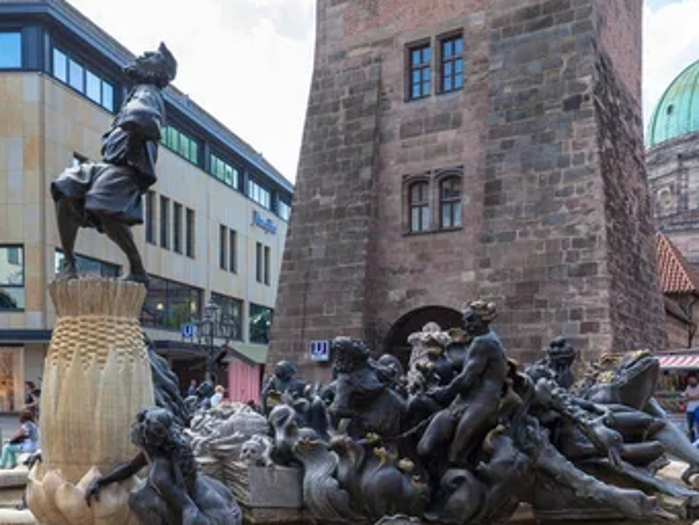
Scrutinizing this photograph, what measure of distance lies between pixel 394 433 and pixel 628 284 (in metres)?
14.3

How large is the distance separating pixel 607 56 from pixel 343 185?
8098mm

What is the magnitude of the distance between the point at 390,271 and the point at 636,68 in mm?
9830

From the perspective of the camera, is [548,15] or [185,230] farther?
[185,230]

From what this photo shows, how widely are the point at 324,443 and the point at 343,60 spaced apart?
18.0 metres

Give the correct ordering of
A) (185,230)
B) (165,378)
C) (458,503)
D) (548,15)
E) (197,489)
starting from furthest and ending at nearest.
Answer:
(185,230), (548,15), (165,378), (458,503), (197,489)

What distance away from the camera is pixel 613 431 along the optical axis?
7.73 m

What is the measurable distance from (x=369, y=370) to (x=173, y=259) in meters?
34.7

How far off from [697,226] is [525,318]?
58068mm

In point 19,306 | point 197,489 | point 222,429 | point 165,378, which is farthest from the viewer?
point 19,306

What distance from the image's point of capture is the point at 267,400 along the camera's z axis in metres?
9.41

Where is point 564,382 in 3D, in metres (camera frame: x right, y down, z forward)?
(2.71, 1.51, 9.32)

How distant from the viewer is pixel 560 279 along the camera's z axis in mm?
18361

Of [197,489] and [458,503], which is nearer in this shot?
[197,489]

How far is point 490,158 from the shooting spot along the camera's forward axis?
782 inches

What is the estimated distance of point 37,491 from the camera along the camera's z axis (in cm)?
538

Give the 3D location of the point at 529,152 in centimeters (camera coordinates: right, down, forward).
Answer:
(467, -284, 1926)

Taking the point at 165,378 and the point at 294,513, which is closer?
the point at 294,513

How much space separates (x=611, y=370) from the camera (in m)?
9.51

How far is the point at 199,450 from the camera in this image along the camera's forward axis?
24.8 ft

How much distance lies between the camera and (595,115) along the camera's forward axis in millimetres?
18579

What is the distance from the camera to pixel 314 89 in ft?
76.9

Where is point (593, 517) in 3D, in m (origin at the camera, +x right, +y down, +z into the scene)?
(2.39, 2.50, 7.23)
